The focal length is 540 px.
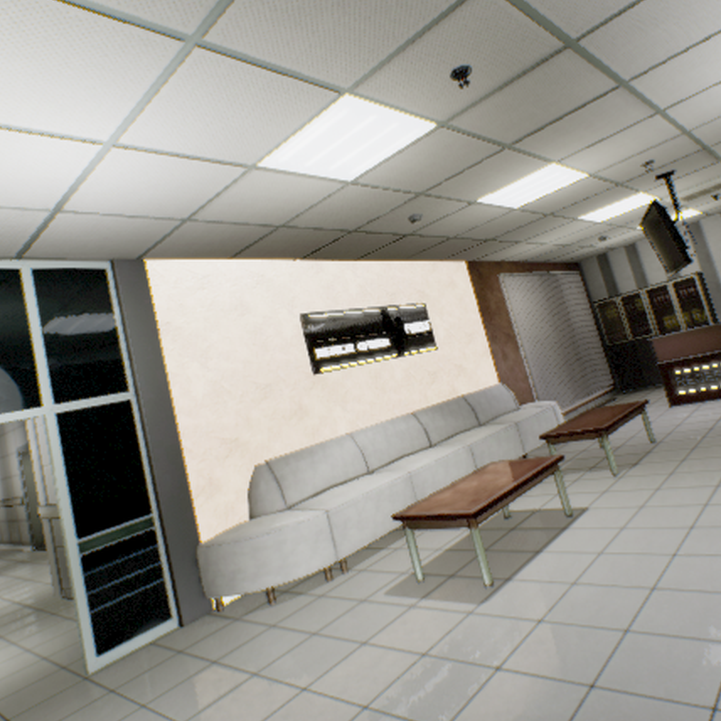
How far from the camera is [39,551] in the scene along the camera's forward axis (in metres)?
11.6

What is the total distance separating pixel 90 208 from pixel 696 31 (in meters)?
4.32

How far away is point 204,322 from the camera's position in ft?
18.2

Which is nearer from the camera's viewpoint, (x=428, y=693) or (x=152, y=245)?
(x=428, y=693)

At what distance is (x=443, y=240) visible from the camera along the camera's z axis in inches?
290

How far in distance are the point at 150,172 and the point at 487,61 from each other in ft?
7.47

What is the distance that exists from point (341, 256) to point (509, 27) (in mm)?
4277

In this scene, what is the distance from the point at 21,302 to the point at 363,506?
3489 millimetres

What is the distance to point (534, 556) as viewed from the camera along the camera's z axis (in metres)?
4.27

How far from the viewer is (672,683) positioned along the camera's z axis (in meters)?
2.45

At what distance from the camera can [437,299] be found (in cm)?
853

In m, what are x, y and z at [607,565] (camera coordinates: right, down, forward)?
(1.69, 1.37, 3.78)

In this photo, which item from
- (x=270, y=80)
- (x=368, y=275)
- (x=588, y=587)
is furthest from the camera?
(x=368, y=275)

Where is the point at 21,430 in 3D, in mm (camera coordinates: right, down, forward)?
(-7196, 1408, 11825)

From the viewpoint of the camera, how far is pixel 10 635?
597 cm

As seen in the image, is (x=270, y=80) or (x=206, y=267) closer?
(x=270, y=80)

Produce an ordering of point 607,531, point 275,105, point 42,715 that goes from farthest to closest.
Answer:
1. point 607,531
2. point 42,715
3. point 275,105

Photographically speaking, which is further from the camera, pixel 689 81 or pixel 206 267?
pixel 206 267

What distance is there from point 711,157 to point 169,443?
7111mm

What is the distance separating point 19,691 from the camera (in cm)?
440

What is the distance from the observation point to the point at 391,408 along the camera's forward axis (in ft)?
23.8

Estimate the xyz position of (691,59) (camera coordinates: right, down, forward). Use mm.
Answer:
(2423, -2210, 3695)

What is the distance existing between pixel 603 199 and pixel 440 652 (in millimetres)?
6349
